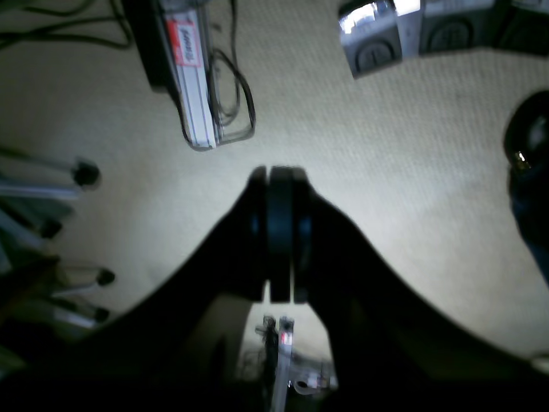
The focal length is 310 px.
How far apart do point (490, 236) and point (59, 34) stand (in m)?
1.18

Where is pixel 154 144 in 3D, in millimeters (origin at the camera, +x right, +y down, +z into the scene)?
(-318, -163, 843)

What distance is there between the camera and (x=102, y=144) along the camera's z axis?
87.1 cm

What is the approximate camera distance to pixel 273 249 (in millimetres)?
94

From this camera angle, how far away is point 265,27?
2.016 feet

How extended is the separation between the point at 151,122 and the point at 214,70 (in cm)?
23.2

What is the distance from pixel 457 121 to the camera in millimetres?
667

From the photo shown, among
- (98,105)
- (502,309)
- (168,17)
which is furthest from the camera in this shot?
(502,309)

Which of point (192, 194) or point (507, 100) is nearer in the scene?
point (507, 100)

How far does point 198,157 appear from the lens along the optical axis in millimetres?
846

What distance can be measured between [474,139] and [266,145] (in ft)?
1.57

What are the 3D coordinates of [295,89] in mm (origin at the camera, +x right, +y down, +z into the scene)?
(47, -254, 683)

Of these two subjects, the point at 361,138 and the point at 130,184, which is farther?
the point at 130,184

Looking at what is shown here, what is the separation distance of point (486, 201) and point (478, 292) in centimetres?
40.6

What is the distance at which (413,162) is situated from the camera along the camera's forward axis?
0.75 metres

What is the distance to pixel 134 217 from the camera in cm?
104.8

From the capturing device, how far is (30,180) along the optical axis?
1009 millimetres

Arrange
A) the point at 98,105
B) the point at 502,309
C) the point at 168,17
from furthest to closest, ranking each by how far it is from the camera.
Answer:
the point at 502,309 > the point at 98,105 > the point at 168,17

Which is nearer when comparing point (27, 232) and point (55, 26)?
point (55, 26)

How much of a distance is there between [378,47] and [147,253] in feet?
3.33

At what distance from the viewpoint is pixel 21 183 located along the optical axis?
3.313 feet

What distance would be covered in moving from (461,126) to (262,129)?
0.45 m

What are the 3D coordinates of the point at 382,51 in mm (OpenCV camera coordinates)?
(175, -251, 500)
